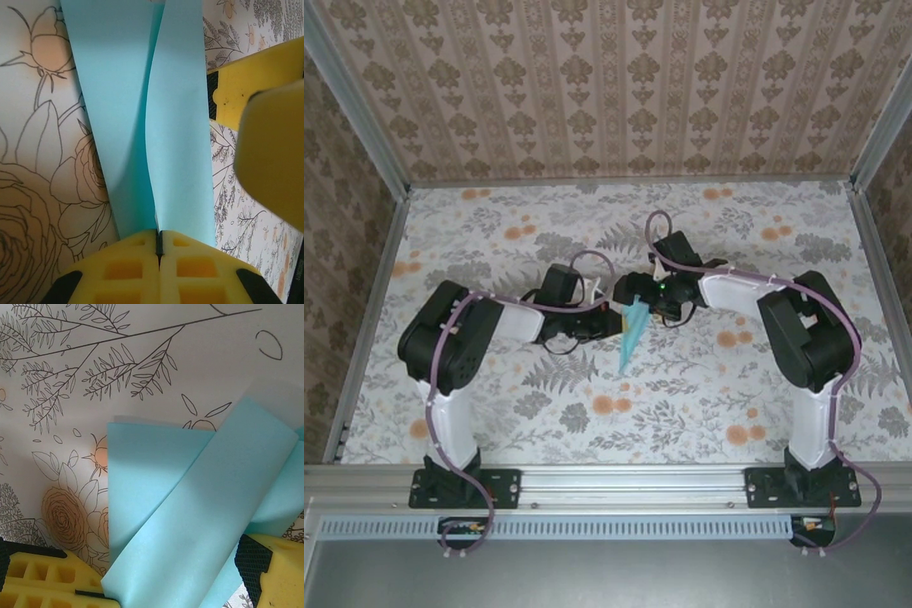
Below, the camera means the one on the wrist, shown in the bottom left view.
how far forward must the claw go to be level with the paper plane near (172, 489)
0.7 in.
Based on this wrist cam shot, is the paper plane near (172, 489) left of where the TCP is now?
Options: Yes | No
No
